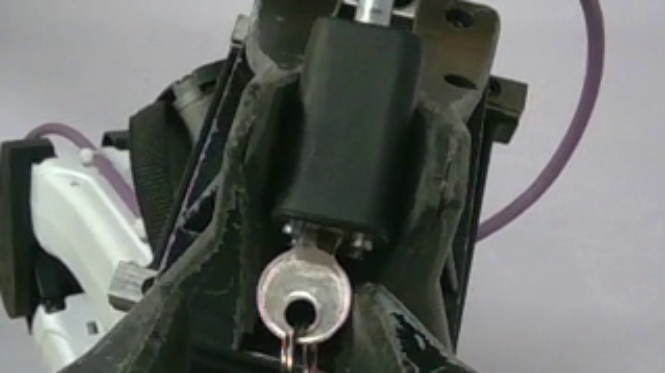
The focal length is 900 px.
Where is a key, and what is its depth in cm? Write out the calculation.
Pixel: (303, 286)
Edges: (277, 257), (330, 336)
Size in pixels = sqrt((330 - 277)**2 + (336 - 257)**2) = 95 px
Actual size ~ 1.5 cm
Depth = focal length * actual size / size in pixels = 900 * 1.5 / 95 = 14.2 cm
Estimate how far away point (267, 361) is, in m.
0.182
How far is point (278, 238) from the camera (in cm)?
13.7
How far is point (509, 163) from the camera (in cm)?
72.7
